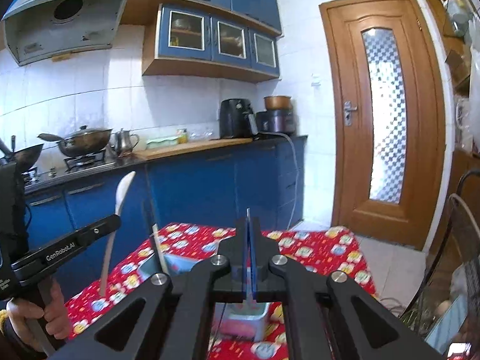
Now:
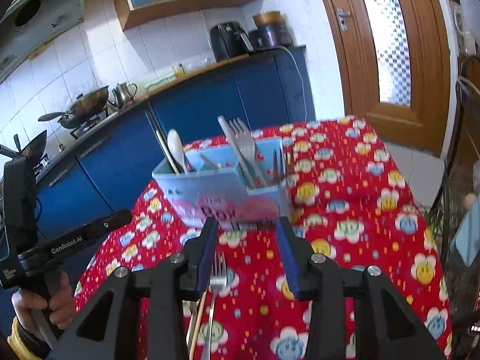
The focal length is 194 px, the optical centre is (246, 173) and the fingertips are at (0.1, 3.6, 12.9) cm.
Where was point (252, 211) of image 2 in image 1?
[229, 329]
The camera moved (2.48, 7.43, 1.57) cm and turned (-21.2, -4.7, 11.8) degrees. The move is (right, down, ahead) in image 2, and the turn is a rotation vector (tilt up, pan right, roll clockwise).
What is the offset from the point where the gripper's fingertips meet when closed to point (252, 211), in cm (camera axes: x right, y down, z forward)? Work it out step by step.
In image 1: (229, 329)
Lens distortion: too large to triangulate
Estimated depth ≈ 25.1 cm
Right of the camera = (x − centre x) × depth / focal length = (252 − 246) × 25.1 / 194 = 0.8 cm
Down from the camera = (y − centre y) × depth / focal length = (211 − 173) × 25.1 / 194 = 4.9 cm
Offset = (right, down, depth) − fingertips = (0.8, 4.9, 25.1) − (0.1, 3.6, 12.9) = (0.7, 1.3, 12.2) cm
Between the fingers? no
